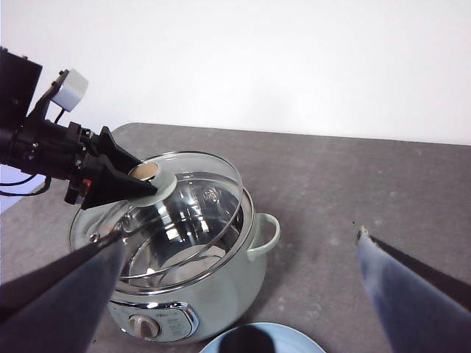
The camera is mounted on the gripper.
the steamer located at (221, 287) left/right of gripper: Left
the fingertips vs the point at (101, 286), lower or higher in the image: Higher
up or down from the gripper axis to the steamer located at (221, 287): Down
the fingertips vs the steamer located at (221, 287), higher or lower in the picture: Higher
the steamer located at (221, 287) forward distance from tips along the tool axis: 0.217 m
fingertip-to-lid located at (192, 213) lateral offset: Left: 0.082 m
